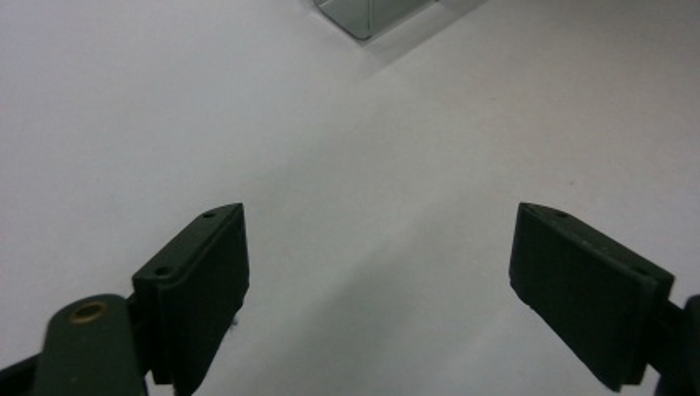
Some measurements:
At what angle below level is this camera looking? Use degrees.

roughly 62 degrees

